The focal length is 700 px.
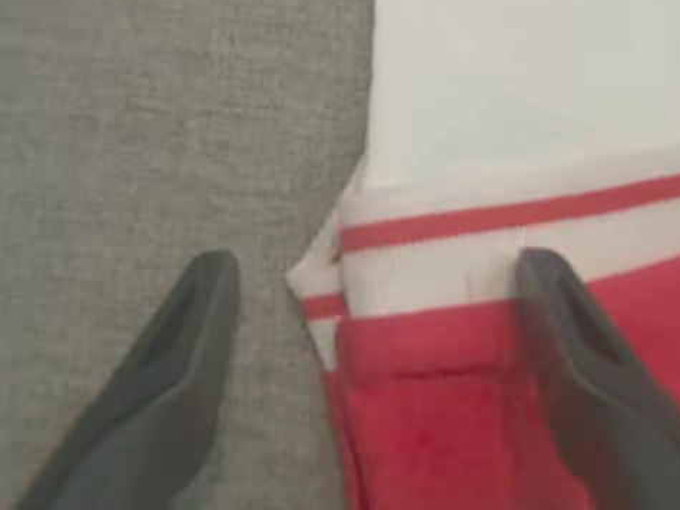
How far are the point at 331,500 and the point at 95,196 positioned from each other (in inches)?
2.42

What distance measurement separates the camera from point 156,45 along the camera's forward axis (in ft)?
0.425

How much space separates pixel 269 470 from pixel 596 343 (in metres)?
0.051

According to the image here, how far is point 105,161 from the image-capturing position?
0.120 meters

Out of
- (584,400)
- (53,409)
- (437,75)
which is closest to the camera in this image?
(584,400)

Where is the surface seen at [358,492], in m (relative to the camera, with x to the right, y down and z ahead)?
(0.003, 0.035, 0.105)

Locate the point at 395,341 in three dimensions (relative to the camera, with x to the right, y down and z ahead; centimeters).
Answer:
(0.8, 1.3, 10.5)

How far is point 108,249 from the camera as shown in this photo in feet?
0.375

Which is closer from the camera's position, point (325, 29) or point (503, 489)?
point (503, 489)

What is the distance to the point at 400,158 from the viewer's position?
11.5 cm

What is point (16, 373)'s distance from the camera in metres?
0.106

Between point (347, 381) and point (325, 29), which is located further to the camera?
point (325, 29)

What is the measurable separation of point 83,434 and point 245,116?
0.067m

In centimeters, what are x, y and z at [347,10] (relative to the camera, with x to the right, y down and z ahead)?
(0.1, -4.9, 13.8)

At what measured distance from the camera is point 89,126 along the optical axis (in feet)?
0.400

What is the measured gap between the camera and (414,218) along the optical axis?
10.9cm

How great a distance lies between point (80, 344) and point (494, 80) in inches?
3.25

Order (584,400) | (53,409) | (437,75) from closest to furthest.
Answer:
(584,400)
(53,409)
(437,75)

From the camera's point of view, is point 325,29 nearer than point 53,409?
No

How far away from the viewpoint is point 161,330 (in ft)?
0.296

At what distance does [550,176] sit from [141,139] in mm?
70

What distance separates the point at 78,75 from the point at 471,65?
71mm

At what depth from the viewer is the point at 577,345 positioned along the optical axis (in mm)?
83
